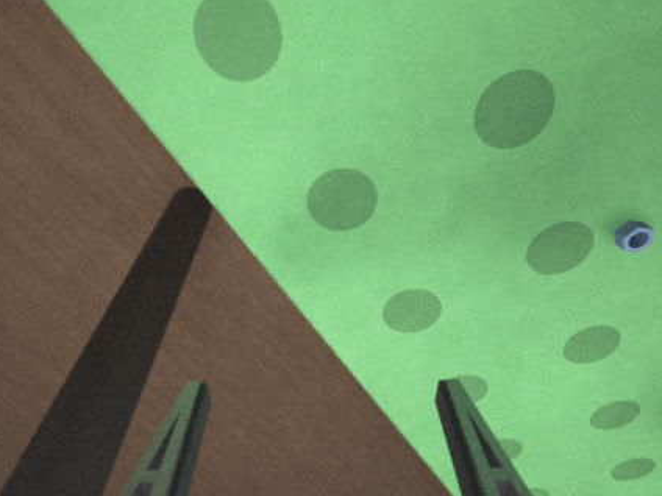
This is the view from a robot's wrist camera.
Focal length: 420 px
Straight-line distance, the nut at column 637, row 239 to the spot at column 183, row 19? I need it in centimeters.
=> 16.2 cm
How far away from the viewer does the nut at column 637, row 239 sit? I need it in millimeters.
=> 150 mm
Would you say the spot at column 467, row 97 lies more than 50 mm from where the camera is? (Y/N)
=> Y
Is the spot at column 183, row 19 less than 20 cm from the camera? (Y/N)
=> Y
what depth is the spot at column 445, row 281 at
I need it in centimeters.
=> 15.9 cm
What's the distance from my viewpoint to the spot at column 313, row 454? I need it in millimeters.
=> 1500 mm
